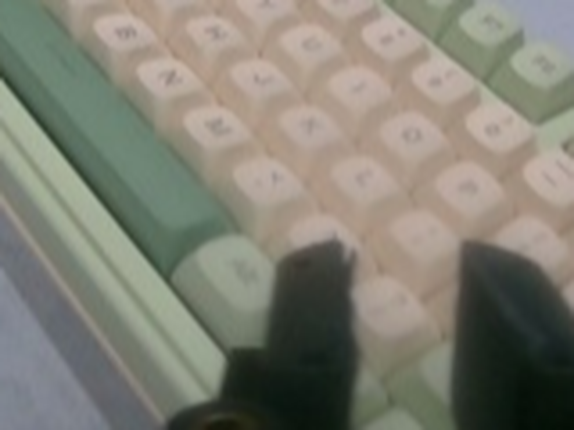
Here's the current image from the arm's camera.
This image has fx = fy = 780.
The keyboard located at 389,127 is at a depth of 0.183 meters.
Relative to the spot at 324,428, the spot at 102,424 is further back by 0.077 meters.
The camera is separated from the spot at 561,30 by 0.294 meters.
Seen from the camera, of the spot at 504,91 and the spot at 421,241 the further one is the spot at 504,91.
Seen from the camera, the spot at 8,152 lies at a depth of 0.174 meters.
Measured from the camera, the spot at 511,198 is 0.177 meters away.
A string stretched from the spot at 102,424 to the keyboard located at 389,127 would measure 0.091 meters.
